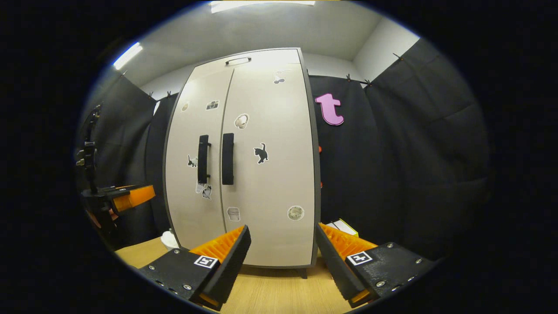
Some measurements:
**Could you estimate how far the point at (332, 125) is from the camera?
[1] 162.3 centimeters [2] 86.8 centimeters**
2

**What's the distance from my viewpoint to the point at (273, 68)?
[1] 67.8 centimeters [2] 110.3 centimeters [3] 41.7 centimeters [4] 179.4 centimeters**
3

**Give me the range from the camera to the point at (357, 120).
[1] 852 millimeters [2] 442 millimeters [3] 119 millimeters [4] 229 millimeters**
1

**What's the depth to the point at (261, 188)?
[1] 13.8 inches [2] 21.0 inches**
1

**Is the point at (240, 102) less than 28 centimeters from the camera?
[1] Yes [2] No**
2

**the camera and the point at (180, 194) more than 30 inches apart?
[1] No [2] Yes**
1

